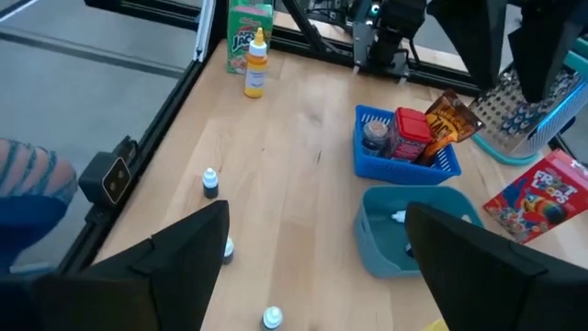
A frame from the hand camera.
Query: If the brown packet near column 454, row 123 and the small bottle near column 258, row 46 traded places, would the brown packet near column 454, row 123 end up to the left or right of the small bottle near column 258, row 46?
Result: Left.
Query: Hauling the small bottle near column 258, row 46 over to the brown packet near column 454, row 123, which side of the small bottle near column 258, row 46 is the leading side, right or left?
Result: Right.
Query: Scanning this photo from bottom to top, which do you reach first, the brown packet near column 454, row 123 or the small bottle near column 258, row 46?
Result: The brown packet.
